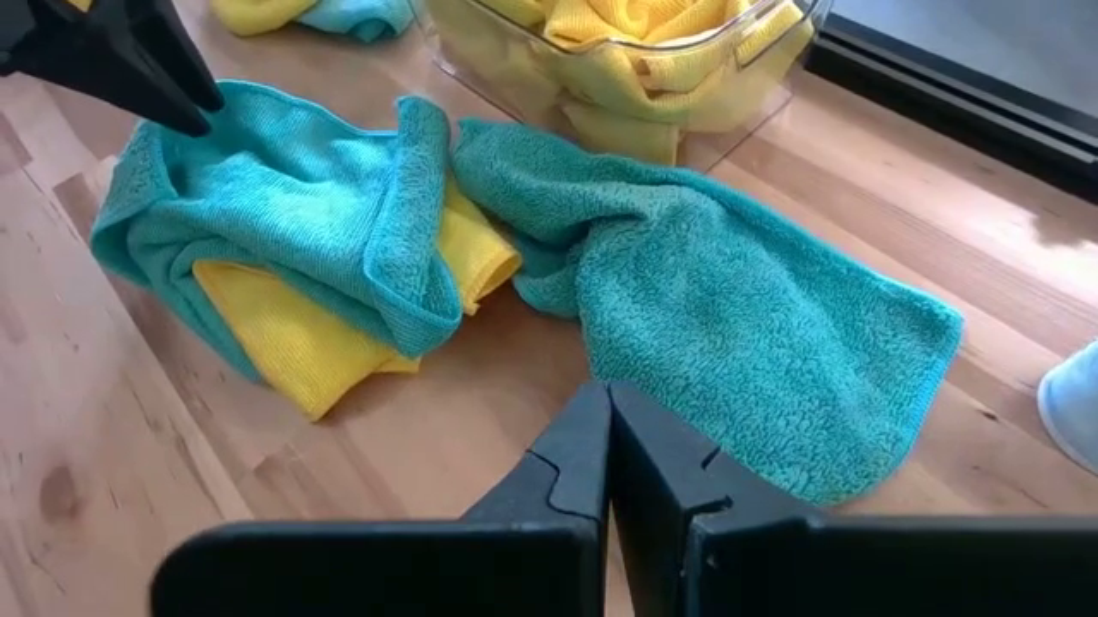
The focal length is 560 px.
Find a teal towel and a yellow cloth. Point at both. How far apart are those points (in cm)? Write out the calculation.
Teal towel: at (776, 341), depth ≈ 24.3 cm
Yellow cloth: at (314, 357), depth ≈ 26.4 cm
Difference across the image ≈ 21.1 cm
Depth difference = 26.4 − 24.3 = 2.1 cm
Distance = √(difference across the image² + depth difference²) = √(21.1² + 2.1²) = 21.2 cm
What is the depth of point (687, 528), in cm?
6.0
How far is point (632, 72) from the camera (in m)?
0.252
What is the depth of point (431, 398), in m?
0.272
